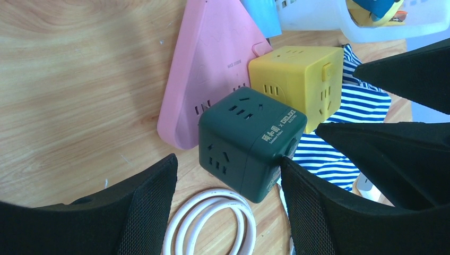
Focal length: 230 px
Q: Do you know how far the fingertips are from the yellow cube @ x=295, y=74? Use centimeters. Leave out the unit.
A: 8
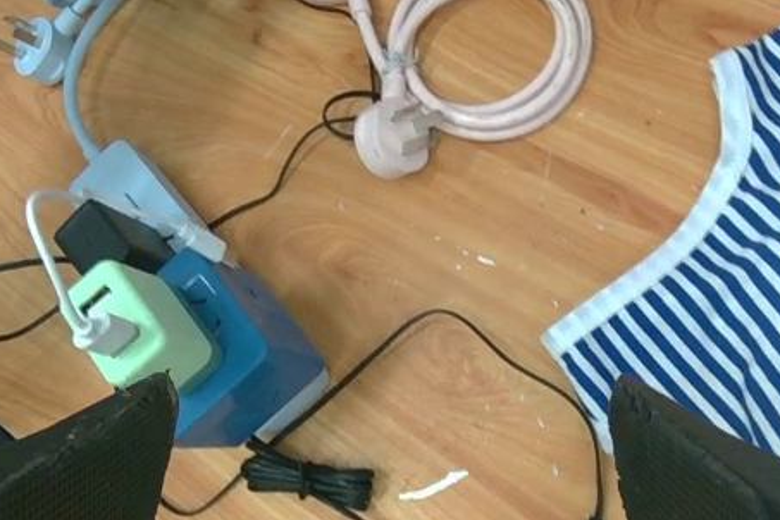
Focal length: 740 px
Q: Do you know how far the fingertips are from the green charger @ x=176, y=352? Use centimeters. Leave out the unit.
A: 13
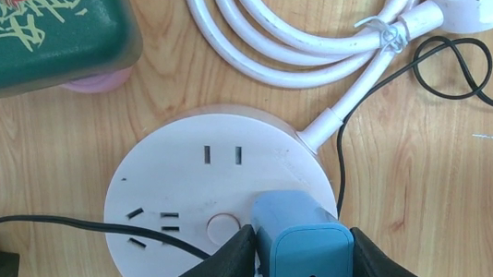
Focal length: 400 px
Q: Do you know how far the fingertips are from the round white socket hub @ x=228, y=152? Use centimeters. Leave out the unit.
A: 5
